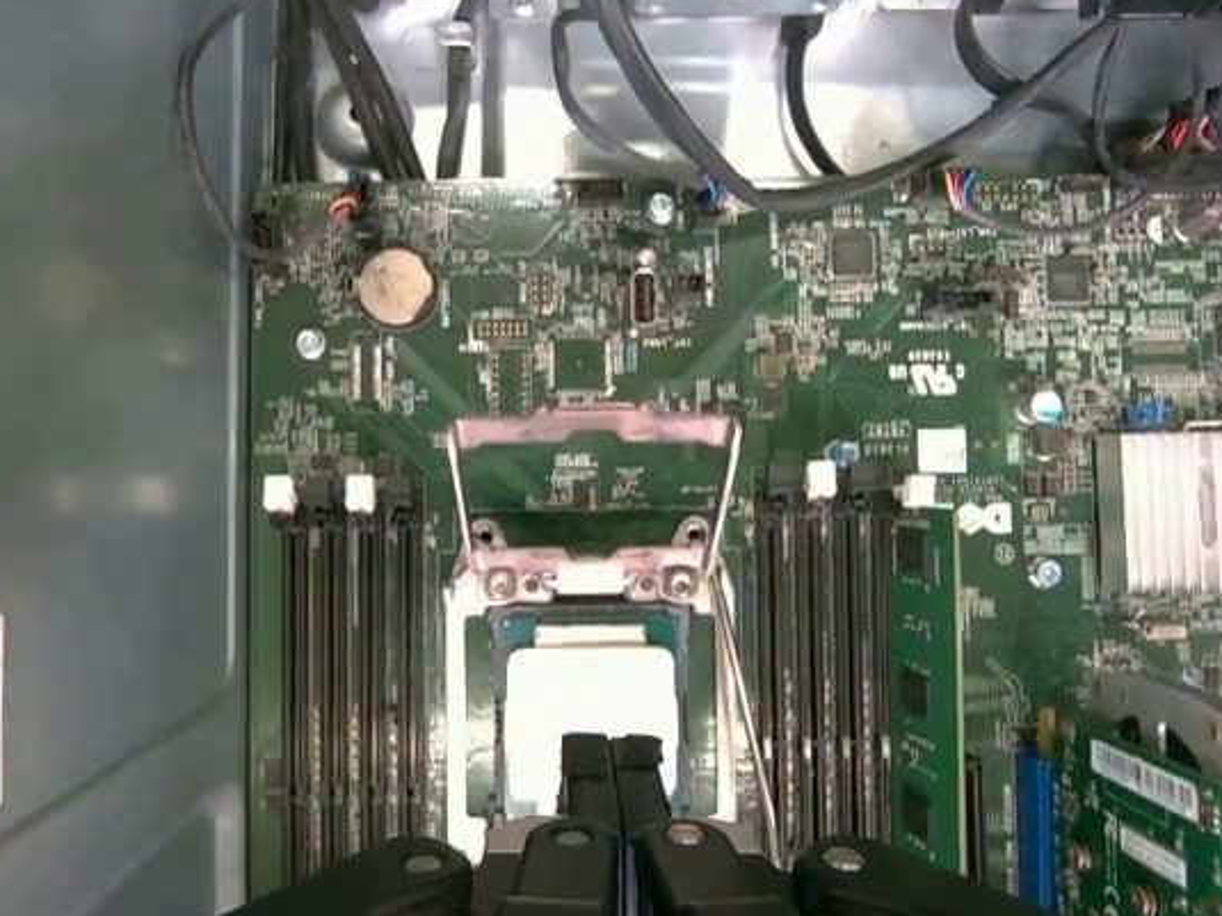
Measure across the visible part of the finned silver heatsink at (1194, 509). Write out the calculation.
Physical size ≈ 4.1 cm
Endpoints: (1193, 429), (1197, 591)
Size in pixels = √((1197 − 1193)² + (591 − 429)²) = 162 px
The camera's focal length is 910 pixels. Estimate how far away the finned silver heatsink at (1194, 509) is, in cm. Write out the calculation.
Distance from the camera = focal length × physical size ÷ size in pixels = 910 × 4.1 ÷ 162 = 23.0 cm
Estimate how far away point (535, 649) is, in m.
0.230
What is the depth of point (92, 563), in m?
0.166
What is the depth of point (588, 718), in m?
0.227
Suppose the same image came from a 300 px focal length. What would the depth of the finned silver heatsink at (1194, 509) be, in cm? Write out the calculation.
Distance from the camera = focal length × physical size ÷ size in pixels = 300 × 4.1 ÷ 162 = 7.6 cm
